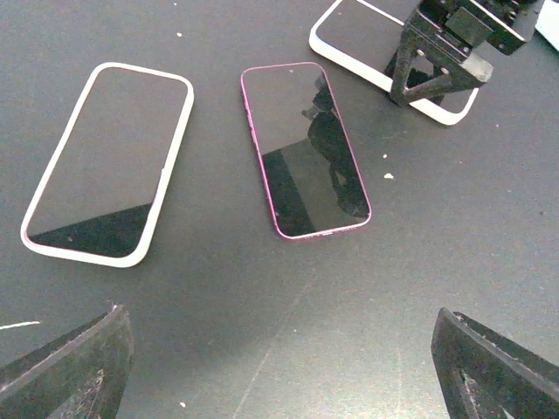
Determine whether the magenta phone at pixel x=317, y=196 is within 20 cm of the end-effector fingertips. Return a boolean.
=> true
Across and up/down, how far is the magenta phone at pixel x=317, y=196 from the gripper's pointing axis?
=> right 2.4 cm, down 2.5 cm
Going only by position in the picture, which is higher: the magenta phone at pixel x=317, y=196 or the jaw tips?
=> the magenta phone at pixel x=317, y=196
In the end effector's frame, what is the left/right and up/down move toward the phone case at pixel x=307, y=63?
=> right 1.9 cm, up 6.0 cm
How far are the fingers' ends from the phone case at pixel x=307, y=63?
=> 25.0 cm
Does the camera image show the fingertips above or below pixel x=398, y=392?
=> above
